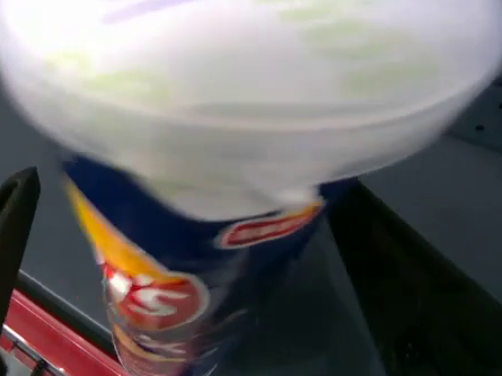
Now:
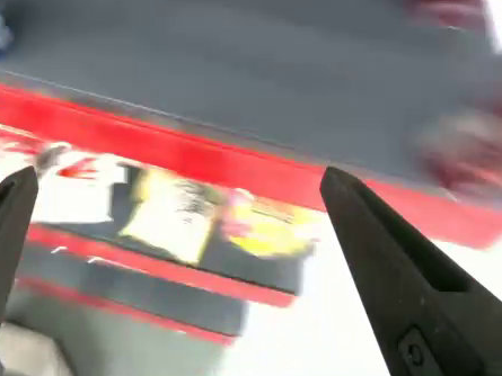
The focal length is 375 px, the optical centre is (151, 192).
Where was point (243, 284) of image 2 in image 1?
out of view
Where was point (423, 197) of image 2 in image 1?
out of view
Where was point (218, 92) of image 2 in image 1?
out of view
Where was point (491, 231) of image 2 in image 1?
out of view
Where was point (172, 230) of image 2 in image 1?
out of view
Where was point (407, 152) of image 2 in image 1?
out of view
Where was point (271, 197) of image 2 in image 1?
out of view
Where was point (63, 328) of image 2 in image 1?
out of view
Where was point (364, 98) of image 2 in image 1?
out of view
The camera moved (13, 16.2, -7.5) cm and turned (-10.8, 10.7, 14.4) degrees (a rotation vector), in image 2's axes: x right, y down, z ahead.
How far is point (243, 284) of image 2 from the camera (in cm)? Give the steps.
In image 1: out of view, so can't triangulate
Depth by eye ≈ 67.4 cm
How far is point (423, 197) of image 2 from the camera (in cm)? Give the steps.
In image 1: out of view, so can't triangulate
Depth by eye ≈ 27.1 cm
